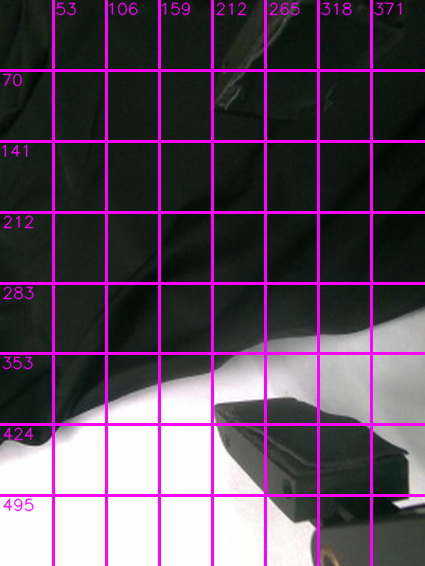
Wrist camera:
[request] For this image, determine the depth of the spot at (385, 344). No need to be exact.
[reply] 110 millimetres
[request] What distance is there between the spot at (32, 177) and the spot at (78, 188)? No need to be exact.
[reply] 34 millimetres
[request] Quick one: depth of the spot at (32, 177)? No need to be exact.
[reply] 203 millimetres
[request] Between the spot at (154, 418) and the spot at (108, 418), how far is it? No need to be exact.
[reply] 21 millimetres
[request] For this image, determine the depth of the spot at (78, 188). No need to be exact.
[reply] 189 millimetres
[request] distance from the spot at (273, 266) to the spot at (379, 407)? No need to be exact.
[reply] 54 millimetres
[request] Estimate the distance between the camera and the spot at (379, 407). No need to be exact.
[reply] 107 millimetres
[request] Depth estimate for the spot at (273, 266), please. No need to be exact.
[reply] 129 millimetres
